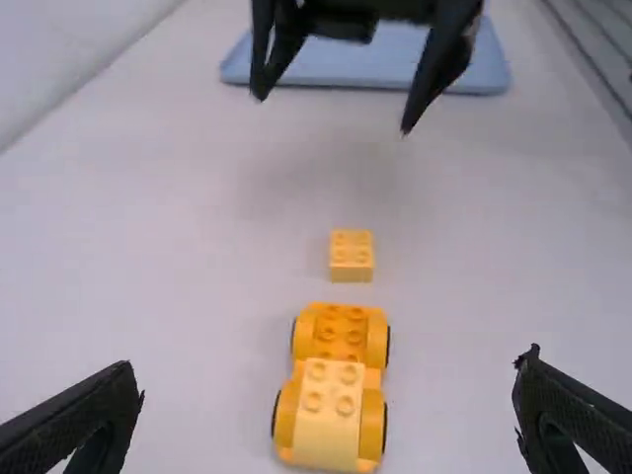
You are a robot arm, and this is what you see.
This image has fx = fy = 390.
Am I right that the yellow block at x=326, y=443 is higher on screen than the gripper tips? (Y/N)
N.
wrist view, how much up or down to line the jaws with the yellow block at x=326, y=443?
In the end effector frame, the vertical misalignment between the approach axis and the yellow block at x=326, y=443 is 99 millimeters down.
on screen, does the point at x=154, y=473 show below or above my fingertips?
In the picture, the point at x=154, y=473 is below the fingertips.
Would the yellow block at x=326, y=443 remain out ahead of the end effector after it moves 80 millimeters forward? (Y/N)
N
